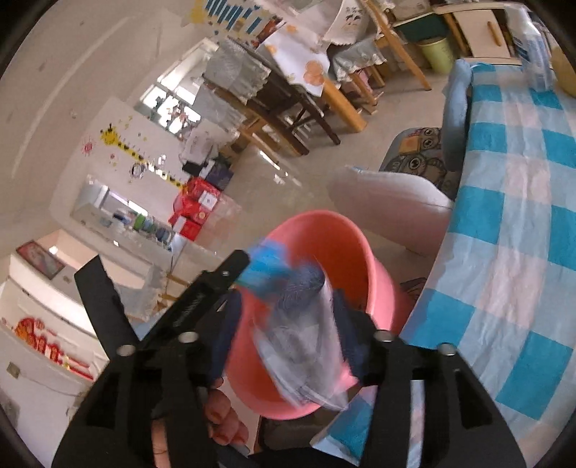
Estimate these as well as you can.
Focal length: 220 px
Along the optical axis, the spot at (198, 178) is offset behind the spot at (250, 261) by 2.5 meters.
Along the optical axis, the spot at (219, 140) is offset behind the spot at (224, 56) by 2.1 meters.
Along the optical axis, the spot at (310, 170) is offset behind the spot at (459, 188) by 1.2 meters.
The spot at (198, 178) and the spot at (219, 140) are 0.7 meters apart.
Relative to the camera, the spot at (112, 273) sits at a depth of 2.3 meters.
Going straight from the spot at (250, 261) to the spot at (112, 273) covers 3.3 meters.
